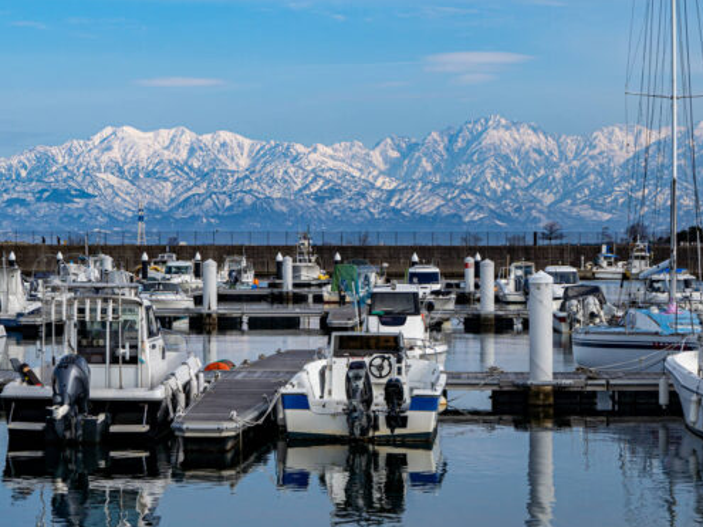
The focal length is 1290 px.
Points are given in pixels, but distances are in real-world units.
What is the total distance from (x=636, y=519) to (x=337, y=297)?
45.6 m

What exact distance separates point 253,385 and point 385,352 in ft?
13.5

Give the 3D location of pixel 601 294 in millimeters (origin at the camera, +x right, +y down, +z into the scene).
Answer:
(9561, 1194, 49647)

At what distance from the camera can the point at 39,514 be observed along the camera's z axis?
20576 mm

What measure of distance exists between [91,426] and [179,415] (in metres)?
1.70

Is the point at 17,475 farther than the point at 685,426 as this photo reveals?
No

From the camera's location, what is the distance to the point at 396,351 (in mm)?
26285

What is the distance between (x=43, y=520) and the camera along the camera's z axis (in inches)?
797

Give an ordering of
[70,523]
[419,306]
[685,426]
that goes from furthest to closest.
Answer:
1. [419,306]
2. [685,426]
3. [70,523]

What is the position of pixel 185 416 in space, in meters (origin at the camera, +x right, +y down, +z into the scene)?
(-3.20, 2.95, 24.88)

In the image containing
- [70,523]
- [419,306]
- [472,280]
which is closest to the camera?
[70,523]

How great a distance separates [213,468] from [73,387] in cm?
302

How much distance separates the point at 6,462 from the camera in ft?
80.4

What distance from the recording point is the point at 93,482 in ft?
74.7

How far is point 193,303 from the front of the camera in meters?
63.0

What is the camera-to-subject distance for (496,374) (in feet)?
103

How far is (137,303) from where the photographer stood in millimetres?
25955

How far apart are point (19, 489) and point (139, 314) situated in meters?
4.95

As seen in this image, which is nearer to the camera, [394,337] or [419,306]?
[394,337]

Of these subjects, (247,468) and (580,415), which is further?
(580,415)

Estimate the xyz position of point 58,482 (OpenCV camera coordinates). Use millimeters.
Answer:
(-5162, 3859, 22805)

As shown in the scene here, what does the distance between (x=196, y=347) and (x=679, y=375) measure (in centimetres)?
2284

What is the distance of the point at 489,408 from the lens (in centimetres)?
3091
